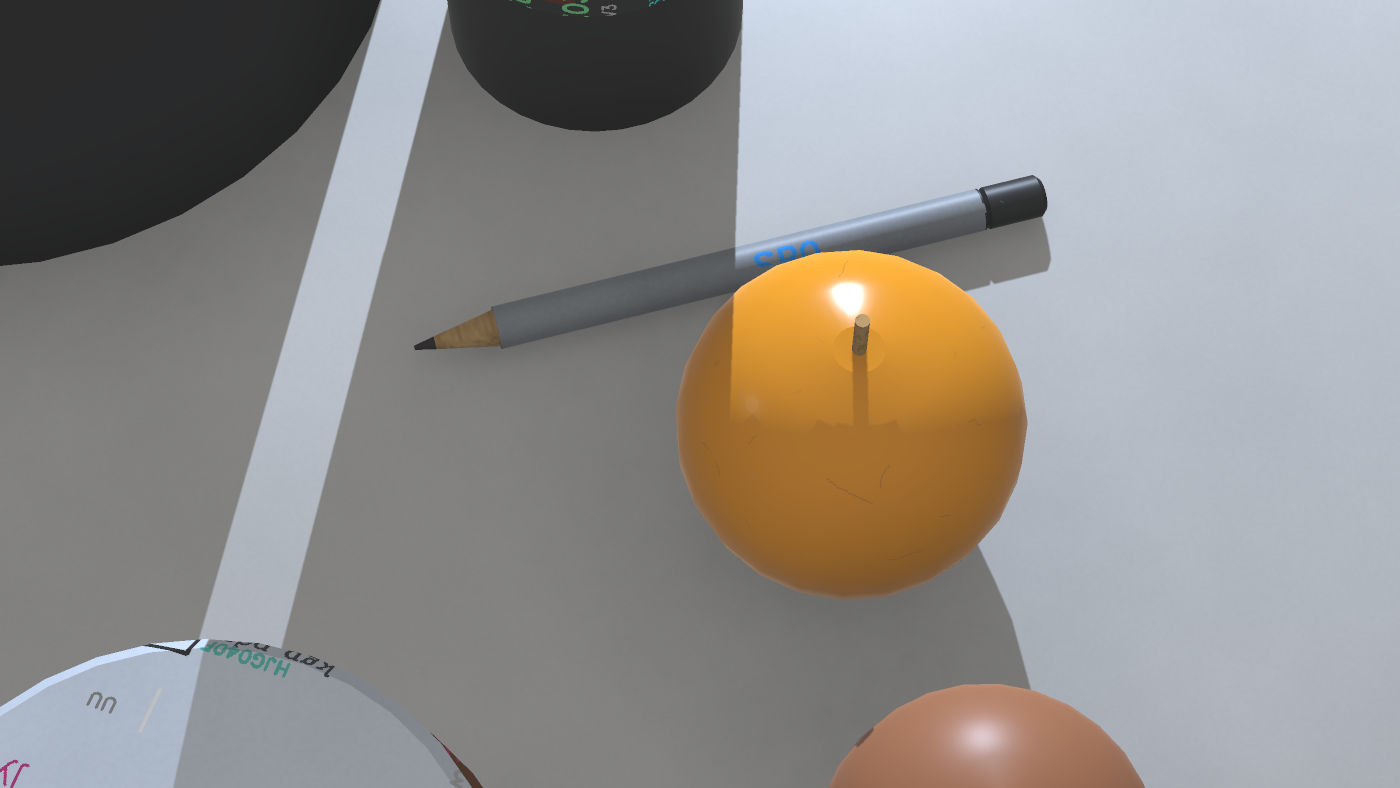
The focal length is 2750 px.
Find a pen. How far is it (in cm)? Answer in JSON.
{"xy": [743, 266], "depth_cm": 52.6}
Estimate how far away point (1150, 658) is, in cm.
49.9
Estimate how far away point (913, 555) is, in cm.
46.9
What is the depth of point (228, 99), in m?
0.519
